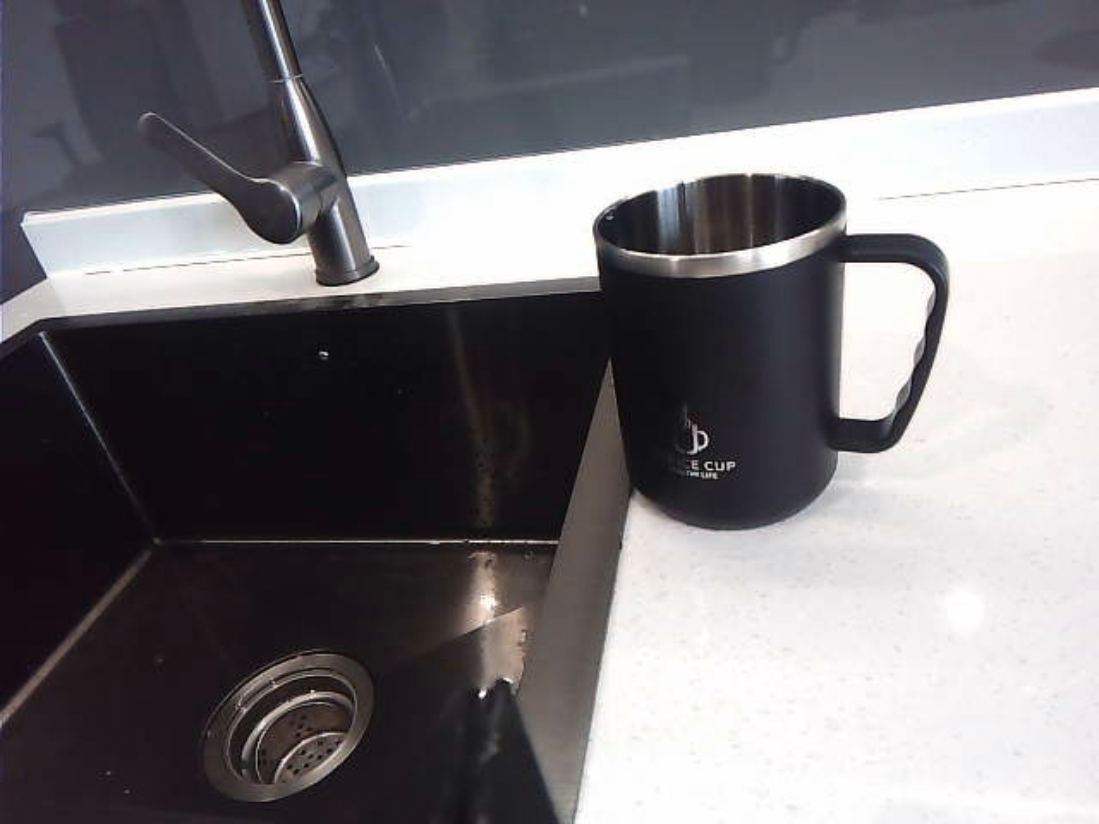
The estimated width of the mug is 11.0 cm.
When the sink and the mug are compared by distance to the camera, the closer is the mug.
